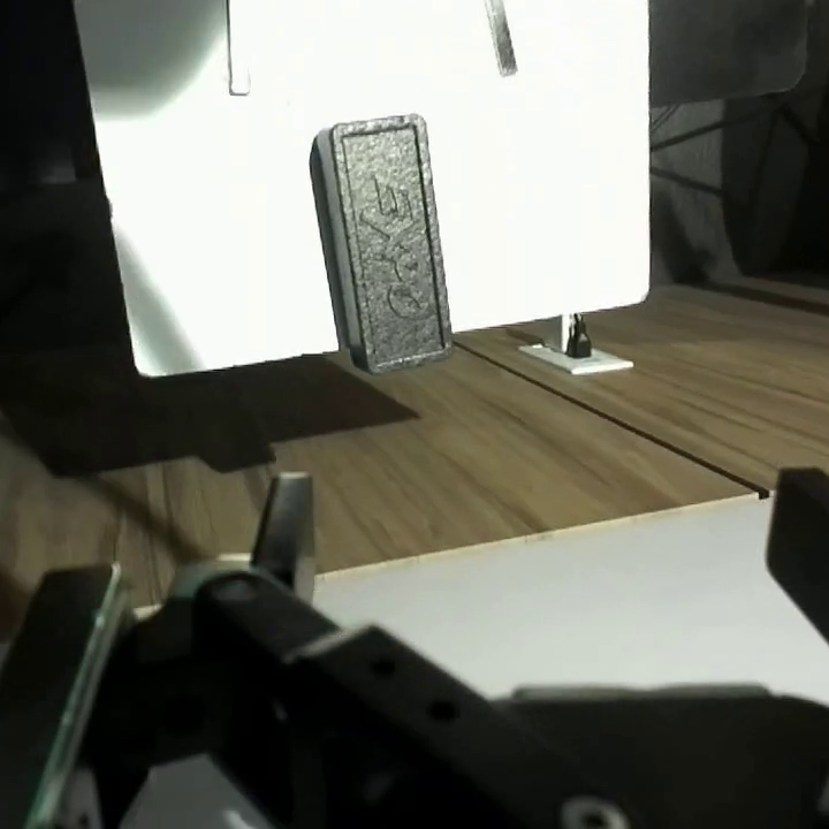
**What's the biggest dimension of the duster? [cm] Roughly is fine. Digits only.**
12

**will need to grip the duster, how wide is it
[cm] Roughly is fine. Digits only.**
6

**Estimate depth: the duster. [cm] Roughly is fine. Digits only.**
42

